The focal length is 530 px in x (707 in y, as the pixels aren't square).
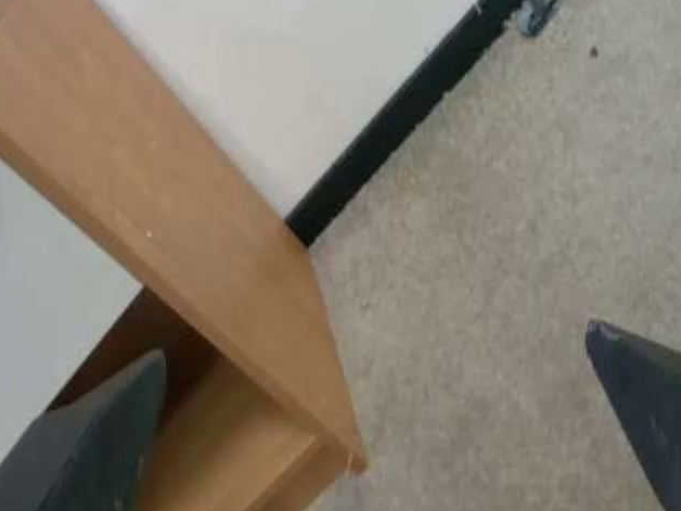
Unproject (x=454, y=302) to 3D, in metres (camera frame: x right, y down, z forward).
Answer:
(0.134, 0.042, 0.620)

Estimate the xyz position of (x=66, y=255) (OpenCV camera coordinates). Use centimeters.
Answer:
(-20.4, 0.0, 38.9)

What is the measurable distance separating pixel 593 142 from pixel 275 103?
15.97 inches

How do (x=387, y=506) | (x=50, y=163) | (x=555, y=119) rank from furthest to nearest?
(x=555, y=119)
(x=387, y=506)
(x=50, y=163)

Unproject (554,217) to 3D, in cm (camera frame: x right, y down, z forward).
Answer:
(23.7, -3.1, 58.9)

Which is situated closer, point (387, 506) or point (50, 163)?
point (50, 163)

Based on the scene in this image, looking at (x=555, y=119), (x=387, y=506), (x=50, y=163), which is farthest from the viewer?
(x=555, y=119)

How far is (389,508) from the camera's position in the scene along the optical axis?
1.759 ft

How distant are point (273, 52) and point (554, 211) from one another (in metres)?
0.387

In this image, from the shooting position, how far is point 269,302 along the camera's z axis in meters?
0.585

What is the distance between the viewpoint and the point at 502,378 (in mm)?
532

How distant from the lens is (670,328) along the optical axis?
459 millimetres

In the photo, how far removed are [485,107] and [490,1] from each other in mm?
126

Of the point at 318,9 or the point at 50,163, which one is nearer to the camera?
the point at 50,163

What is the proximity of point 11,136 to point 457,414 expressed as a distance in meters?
0.432

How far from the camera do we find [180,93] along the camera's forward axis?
2.283ft

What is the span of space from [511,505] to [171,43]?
1.827 ft

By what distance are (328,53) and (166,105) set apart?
227 millimetres

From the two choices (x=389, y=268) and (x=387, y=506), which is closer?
(x=387, y=506)

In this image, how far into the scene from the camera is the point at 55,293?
0.398 meters

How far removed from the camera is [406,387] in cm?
60.4

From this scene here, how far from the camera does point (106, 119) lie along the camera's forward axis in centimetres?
48.5

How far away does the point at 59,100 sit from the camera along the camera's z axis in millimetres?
429
